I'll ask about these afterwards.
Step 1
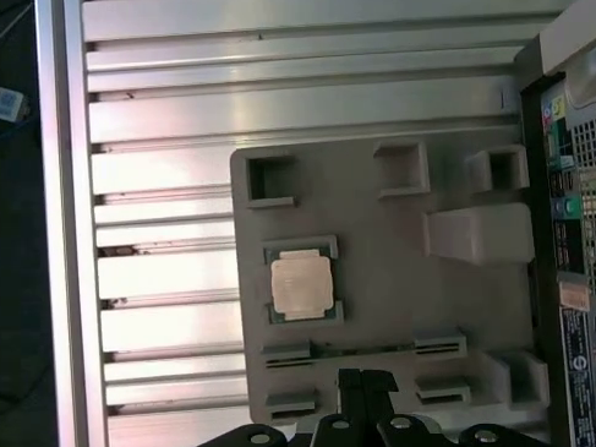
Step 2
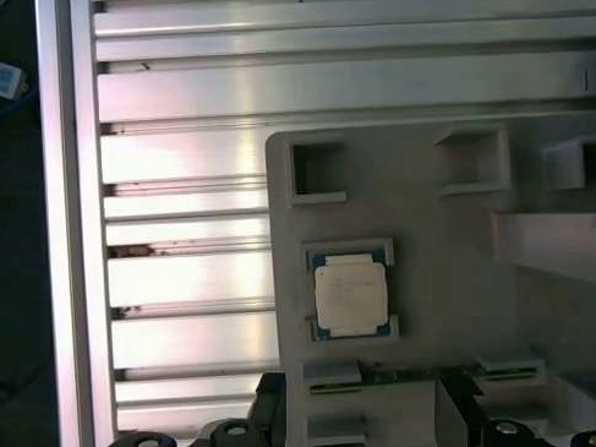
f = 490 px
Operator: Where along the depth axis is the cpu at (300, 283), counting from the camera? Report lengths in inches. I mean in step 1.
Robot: 13.8 inches
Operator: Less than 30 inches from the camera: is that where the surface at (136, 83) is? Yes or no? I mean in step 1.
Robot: yes
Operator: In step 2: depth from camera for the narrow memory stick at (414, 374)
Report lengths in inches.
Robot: 12.0 inches
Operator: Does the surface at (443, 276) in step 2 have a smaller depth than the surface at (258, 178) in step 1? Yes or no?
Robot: yes
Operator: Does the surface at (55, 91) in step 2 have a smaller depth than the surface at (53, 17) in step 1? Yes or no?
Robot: yes
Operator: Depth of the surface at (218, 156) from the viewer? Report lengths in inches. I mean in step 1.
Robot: 14.7 inches
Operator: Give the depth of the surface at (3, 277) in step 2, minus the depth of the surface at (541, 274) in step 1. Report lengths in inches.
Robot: 31.8 inches
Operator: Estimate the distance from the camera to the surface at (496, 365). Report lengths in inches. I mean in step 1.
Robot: 13.2 inches
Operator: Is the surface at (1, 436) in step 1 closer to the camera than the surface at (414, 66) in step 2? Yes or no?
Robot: no
